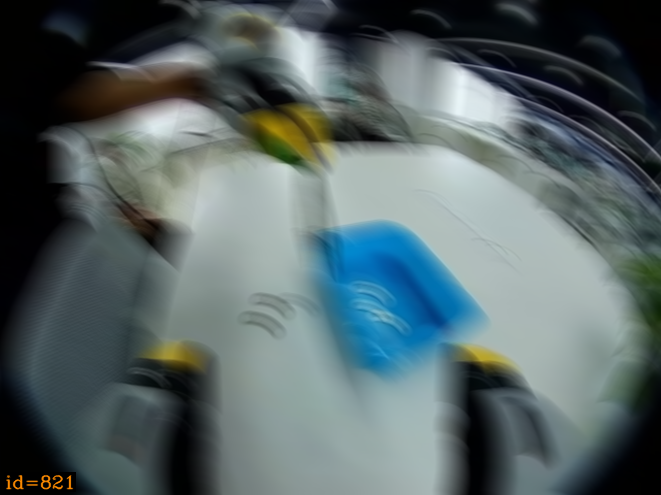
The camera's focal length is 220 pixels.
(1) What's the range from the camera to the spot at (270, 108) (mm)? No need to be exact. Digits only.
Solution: 129
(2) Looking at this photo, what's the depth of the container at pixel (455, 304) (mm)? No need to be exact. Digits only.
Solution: 203
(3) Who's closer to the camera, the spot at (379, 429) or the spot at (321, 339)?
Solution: spot at (379, 429)
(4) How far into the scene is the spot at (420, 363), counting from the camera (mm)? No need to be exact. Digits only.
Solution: 194
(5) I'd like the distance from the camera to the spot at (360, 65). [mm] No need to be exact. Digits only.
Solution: 1321
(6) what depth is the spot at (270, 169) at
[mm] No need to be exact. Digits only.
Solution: 611
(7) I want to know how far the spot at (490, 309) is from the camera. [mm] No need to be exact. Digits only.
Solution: 239
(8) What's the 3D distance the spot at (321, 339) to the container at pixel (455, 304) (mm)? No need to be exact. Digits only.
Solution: 149
